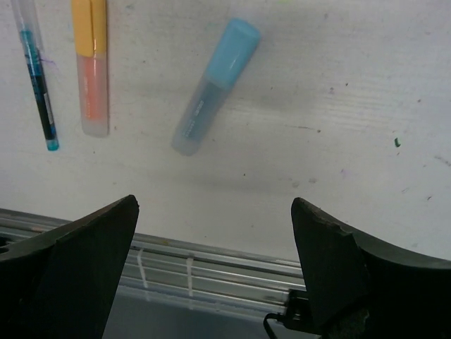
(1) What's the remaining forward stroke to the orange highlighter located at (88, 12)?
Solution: Still 13.2 cm.
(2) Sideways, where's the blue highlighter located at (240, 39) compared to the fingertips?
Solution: Roughly 1.6 cm to the right for the blue highlighter located at (240, 39).
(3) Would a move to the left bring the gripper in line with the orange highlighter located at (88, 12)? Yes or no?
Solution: Yes.
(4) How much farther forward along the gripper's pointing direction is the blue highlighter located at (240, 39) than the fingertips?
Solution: 10.8 cm.
